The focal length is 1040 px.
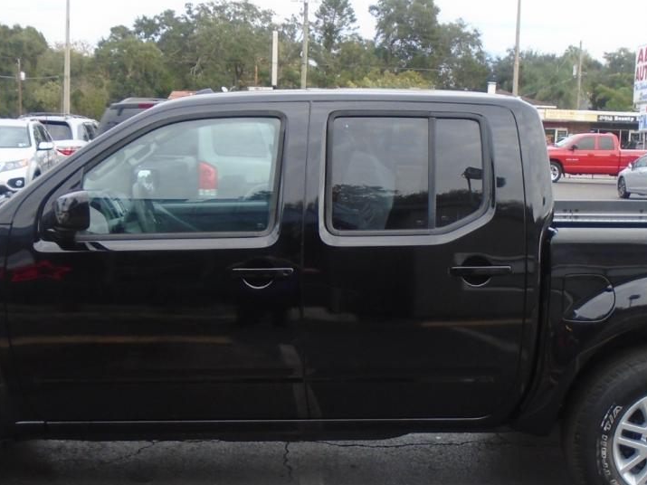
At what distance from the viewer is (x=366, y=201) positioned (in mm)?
4538

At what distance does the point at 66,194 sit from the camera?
4402mm

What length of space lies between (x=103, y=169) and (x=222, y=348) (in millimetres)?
941

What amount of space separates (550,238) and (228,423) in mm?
1638

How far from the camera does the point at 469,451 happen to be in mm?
5805

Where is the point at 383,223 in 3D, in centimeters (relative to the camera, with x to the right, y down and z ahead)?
(26, -8, 453)

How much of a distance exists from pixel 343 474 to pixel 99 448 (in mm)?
1391

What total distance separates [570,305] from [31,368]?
2.36 m

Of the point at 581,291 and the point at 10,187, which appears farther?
the point at 10,187

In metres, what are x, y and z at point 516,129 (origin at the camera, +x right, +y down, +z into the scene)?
(0.86, -0.50, 4.62)

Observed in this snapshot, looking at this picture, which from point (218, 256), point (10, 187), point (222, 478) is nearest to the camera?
point (218, 256)

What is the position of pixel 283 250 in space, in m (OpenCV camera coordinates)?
(-0.17, 0.03, 4.43)

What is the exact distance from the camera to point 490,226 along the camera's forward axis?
451 centimetres

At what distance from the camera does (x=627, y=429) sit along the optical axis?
4.59 meters

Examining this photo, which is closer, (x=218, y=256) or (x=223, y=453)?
(x=218, y=256)

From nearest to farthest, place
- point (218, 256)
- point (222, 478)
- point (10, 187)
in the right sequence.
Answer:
point (218, 256) → point (222, 478) → point (10, 187)

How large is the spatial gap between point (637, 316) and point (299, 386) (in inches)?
58.9

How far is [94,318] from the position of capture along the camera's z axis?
4431mm

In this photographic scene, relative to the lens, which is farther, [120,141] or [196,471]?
[196,471]

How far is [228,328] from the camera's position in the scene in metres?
4.44

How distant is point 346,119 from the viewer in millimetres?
4600

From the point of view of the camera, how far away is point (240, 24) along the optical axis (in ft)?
235

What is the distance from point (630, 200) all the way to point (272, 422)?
8.71ft
